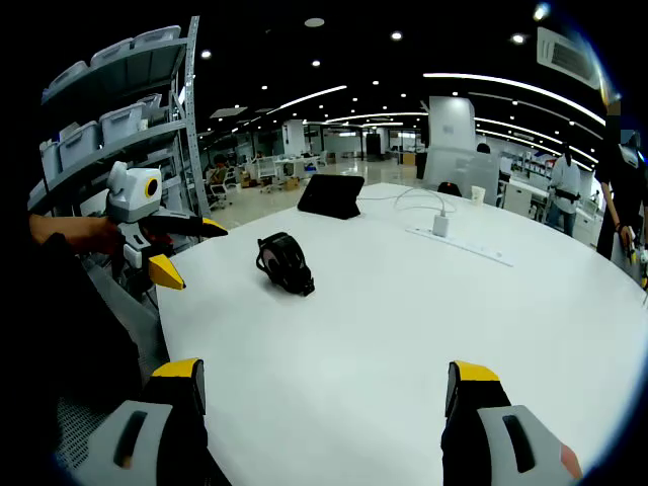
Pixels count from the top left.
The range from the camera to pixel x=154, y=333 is 26.6 centimetres.
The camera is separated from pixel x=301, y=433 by 14.9 centimetres.
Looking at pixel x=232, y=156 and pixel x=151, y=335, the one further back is pixel x=232, y=156.
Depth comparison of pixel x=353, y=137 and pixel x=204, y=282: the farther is pixel x=353, y=137.
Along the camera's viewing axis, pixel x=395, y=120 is 489.8 centimetres out.
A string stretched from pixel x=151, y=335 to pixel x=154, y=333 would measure 1.1 centimetres.
